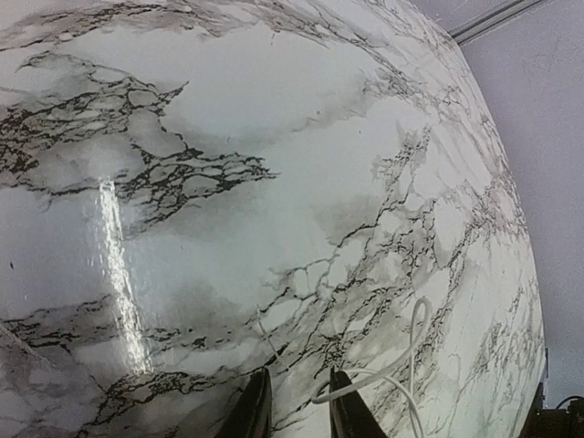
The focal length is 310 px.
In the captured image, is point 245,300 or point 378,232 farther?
point 378,232

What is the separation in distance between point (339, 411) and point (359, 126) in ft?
0.541

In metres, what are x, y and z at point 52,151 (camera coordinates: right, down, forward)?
(-0.084, -0.025, 0.081)

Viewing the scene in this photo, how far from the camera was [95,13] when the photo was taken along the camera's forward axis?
96 mm

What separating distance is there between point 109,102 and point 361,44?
0.686ft

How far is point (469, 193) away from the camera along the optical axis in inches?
11.24

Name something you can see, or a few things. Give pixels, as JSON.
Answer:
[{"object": "white cable", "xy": [406, 360]}]

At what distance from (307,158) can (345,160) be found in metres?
0.029

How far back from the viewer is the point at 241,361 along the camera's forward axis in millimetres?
106

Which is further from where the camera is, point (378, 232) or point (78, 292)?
point (378, 232)

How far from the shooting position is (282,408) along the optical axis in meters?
0.110

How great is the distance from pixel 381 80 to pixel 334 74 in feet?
0.206

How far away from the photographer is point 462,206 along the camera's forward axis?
0.263m

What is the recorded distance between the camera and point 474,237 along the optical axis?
268mm

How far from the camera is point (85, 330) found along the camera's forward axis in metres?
0.077

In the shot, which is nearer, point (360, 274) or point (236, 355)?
point (236, 355)

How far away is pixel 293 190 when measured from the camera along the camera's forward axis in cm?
14.1

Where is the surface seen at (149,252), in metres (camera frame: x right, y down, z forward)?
(-0.050, 0.009, 0.096)
